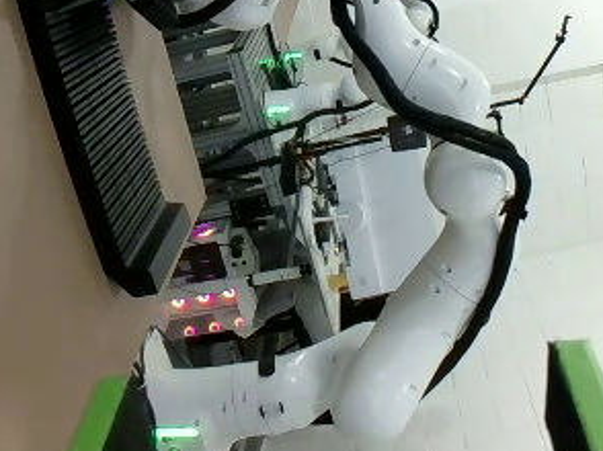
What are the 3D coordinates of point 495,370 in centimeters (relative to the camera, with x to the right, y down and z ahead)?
(106.8, 81.4, 399.2)

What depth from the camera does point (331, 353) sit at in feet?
3.477

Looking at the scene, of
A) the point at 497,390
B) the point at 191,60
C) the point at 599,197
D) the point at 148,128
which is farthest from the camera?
the point at 599,197

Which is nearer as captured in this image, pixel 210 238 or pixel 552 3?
pixel 210 238

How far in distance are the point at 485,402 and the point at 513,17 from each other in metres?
2.175

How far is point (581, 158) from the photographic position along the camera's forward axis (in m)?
4.445

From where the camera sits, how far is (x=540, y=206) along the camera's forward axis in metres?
4.624

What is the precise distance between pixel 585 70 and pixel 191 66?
2628 millimetres

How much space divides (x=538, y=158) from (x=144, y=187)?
4015 millimetres

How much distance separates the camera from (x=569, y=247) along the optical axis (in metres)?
4.738

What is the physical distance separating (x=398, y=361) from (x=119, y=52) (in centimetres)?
52.3

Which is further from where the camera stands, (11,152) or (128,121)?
(128,121)

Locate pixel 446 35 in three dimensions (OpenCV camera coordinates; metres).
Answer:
(0.836, -1.092, 4.147)

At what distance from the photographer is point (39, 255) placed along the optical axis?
0.610 meters

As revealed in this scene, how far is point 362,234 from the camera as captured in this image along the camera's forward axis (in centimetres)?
277.1

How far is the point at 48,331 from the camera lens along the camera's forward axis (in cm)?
60.1

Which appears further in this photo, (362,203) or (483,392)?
(483,392)

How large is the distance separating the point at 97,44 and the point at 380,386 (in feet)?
1.823

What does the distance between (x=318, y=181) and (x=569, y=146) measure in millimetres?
2219

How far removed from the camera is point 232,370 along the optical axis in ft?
3.486

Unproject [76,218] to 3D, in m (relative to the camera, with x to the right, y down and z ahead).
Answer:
(-0.217, -0.005, 0.699)

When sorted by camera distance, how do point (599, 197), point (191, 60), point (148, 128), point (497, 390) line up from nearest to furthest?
point (148, 128)
point (191, 60)
point (497, 390)
point (599, 197)

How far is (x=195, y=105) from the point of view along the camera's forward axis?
272.8 centimetres
